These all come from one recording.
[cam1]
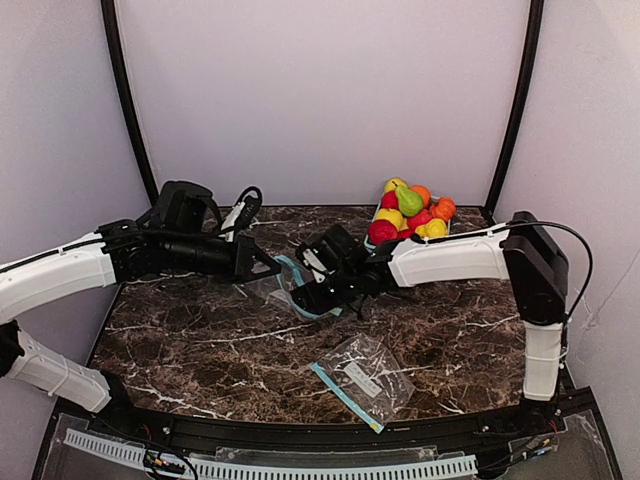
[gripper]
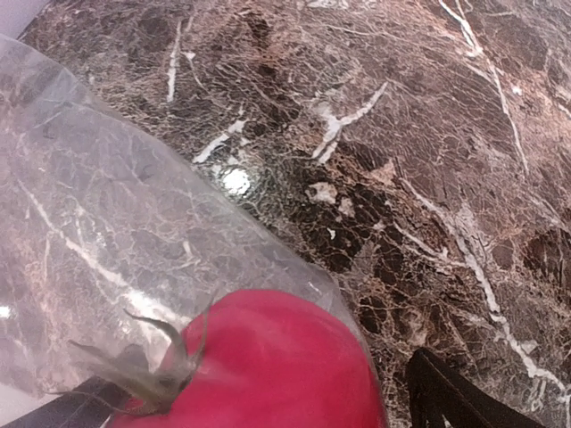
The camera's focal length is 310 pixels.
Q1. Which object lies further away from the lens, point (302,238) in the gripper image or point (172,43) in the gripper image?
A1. point (172,43) in the gripper image

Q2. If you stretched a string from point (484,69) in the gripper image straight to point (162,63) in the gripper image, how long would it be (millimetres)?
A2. about 236 millimeters

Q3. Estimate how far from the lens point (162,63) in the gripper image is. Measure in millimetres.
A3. about 203 millimeters

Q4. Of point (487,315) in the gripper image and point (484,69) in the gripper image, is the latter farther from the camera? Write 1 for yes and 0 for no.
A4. 1

